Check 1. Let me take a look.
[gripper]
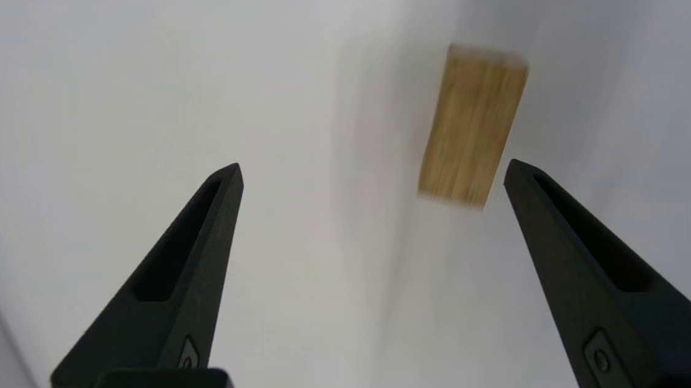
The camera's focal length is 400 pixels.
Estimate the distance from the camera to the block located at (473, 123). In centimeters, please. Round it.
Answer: 15cm
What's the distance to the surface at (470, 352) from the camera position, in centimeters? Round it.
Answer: 25cm
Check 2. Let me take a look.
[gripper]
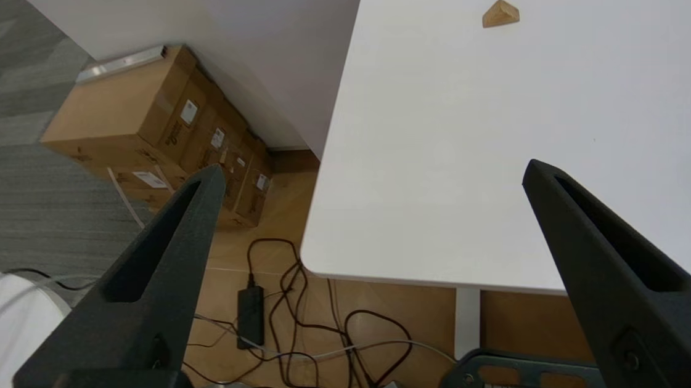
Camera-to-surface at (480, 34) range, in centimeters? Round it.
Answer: 55cm
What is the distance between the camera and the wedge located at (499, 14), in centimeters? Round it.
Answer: 53cm
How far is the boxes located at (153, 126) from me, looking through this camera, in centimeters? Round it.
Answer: 101cm
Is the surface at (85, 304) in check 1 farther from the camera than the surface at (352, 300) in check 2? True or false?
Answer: false
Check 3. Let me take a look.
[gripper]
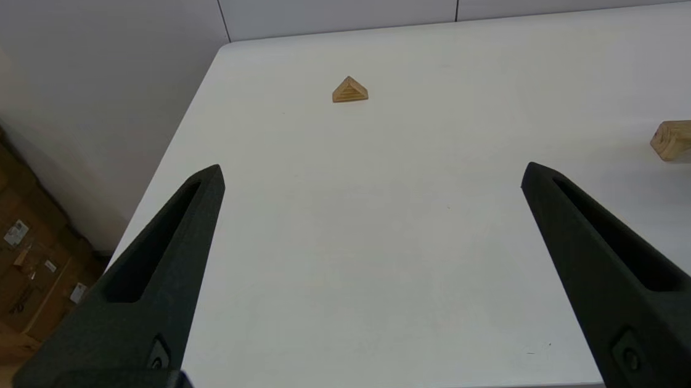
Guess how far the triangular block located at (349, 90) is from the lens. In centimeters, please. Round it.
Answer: 52cm
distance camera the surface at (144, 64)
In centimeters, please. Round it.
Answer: 74cm
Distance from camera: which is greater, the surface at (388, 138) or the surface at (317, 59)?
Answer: the surface at (317, 59)
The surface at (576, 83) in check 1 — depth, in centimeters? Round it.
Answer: 16cm
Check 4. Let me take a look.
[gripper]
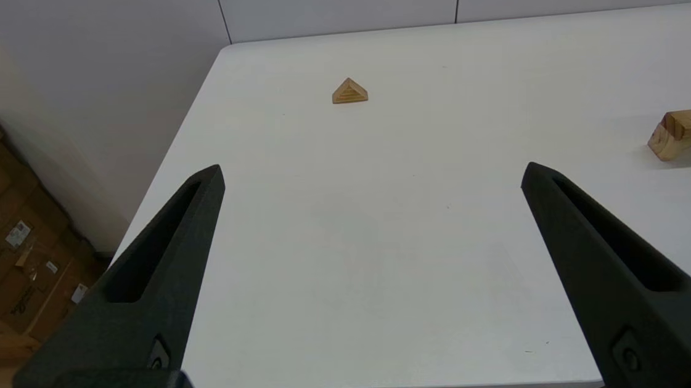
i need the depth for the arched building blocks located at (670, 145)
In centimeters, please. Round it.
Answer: 38cm
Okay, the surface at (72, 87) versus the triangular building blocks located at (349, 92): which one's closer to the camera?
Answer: the triangular building blocks located at (349, 92)
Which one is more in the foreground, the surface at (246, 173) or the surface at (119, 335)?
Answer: the surface at (119, 335)
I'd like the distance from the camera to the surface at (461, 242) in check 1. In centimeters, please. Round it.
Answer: 21cm
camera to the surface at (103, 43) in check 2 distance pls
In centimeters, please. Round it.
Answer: 116cm
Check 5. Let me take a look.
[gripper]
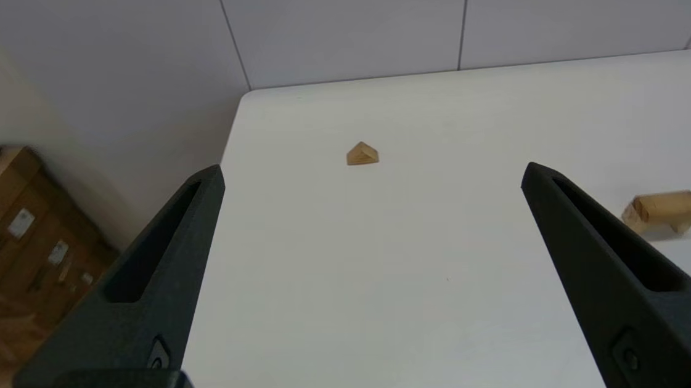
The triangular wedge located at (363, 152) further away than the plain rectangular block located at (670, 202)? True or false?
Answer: true
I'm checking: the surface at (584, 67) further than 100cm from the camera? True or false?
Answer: false
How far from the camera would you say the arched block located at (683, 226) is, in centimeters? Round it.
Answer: 45cm
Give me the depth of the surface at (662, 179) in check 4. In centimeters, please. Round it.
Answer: 38cm
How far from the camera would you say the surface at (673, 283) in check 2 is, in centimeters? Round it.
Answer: 8cm
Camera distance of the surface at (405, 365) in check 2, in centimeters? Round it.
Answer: 109cm
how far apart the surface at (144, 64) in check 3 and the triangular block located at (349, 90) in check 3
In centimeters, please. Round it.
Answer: 45cm
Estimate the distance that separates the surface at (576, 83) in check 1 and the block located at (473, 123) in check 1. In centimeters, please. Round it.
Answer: 6cm
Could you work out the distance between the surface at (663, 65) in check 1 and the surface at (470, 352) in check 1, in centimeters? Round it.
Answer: 18cm
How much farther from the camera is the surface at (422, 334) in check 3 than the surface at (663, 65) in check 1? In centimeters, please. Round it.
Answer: 14cm
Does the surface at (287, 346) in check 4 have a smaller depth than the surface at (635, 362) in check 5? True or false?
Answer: false
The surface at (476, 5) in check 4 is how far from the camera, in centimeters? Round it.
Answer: 67cm
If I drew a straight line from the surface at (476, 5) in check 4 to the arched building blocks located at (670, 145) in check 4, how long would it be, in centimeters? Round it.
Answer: 40cm
